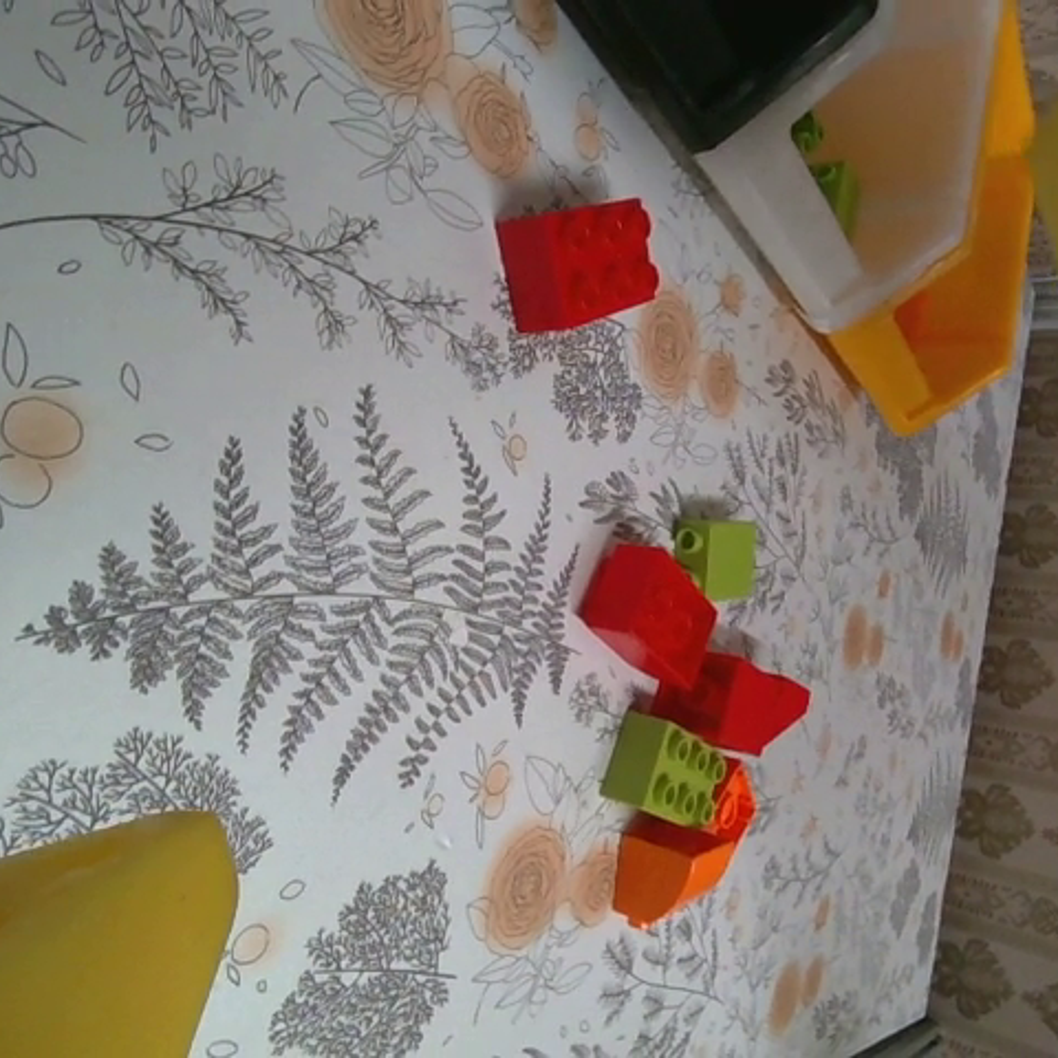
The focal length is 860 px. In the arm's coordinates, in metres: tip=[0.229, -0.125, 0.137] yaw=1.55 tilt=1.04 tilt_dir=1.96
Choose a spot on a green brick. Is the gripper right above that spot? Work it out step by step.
Green brick: at (836, 170)
Where the gripper would land: (96, 684)
Offset right in the picture ≈ 0.283 m
Offset up in the picture ≈ 0.157 m
Picture right, in the arm's axes = (cos(yaw), sin(yaw)) = (cos(1.55), sin(1.55)) = (0.021, 1.000)
Picture up, in the arm's axes = (-sin(yaw), cos(yaw)) = (-1.000, 0.021)
Move = offset right · picture right + offset up · picture up = 0.283 · (0.021, 1.000) + 0.157 · (-1.000, 0.021) = (-0.151, 0.286) m
New position = tip + move = (0.229, -0.125) + (-0.151, 0.286) = (0.078, 0.161) m
Length of the move = √((-0.151)² + 0.286²) = 0.323 m
Lined up (within 0.02 m)? 0.323 ≥ 0.02, so no
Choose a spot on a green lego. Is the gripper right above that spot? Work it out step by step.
Green lego: at (664, 772)
Where the gripper would land: (96, 684)
Offset right in the picture ≈ 0.174 m
Offset up in the picture ≈ -0.071 m
Picture right, in the arm's axes = (cos(yaw), sin(yaw)) = (cos(1.55), sin(1.55)) = (0.021, 1.000)
Picture up, in the arm's axes = (-sin(yaw), cos(yaw)) = (-1.000, 0.021)
Move = offset right · picture right + offset up · picture up = 0.174 · (0.021, 1.000) + (-0.071) · (-1.000, 0.021) = (0.075, 0.173) m
New position = tip + move = (0.229, -0.125) + (0.075, 0.173) = (0.304, 0.048) m
Length of the move = √(0.075² + 0.173²) = 0.189 m
Lined up (within 0.02 m)? 0.189 ≥ 0.02, so no
